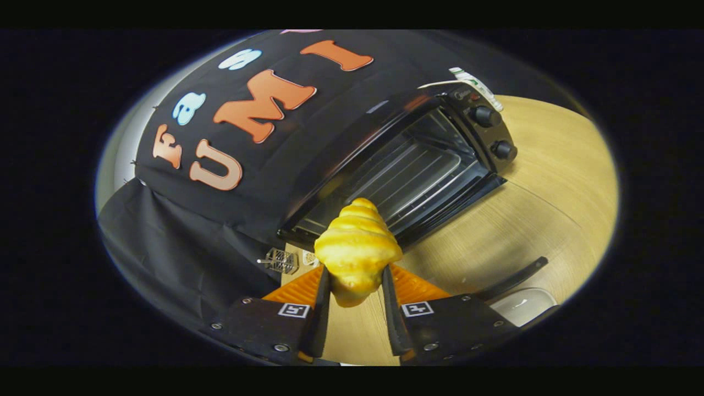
[request] What's the distance to the golden croissant near (358,250) from the camera position? Measure in inches. Format: JSON
[reply] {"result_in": 5.0}
[request] Point (500,251) is how far from the camera? Measure in inches. Format: JSON
[reply] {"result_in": 6.6}
[request] I want to know how far point (369,150) is from the camera. Measure in inches. Format: JSON
[reply] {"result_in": 7.0}
[request] Estimate the camera's range to point (364,282). Measure in inches. Format: JSON
[reply] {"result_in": 4.6}
[request] Which is further off, point (432,223) or point (402,125)? Format: JSON
[reply] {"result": "point (432,223)"}
[request] Depth reading at point (253,168)? Measure in inches. Format: JSON
[reply] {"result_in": 26.4}
[request] Find the depth of point (291,261). Measure in inches. Format: JSON
[reply] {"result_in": 23.9}
